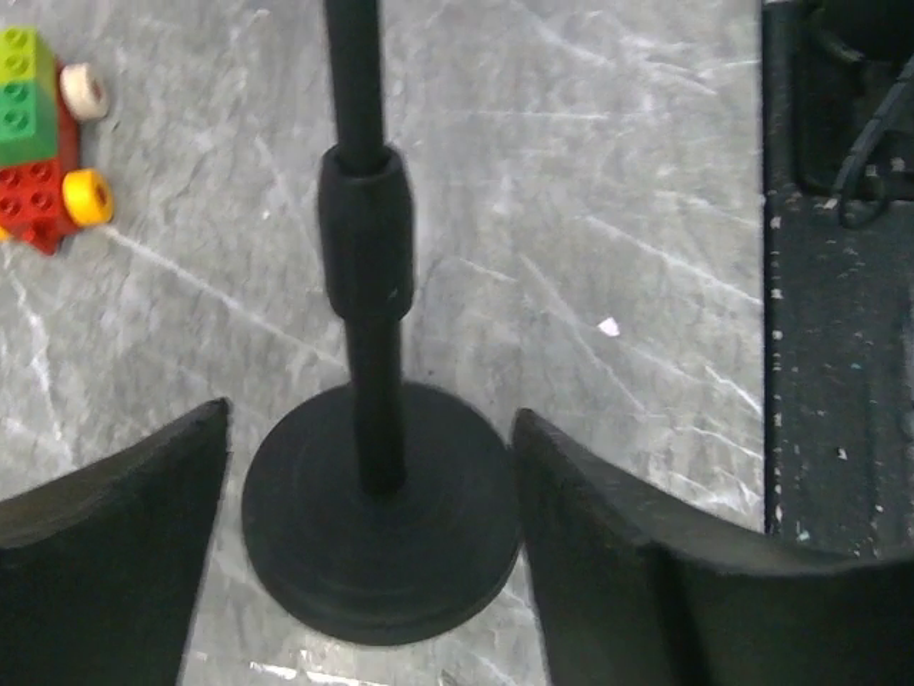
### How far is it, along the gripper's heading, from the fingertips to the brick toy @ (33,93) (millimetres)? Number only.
197

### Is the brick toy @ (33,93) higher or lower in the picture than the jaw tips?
higher

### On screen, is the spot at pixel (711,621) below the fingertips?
yes

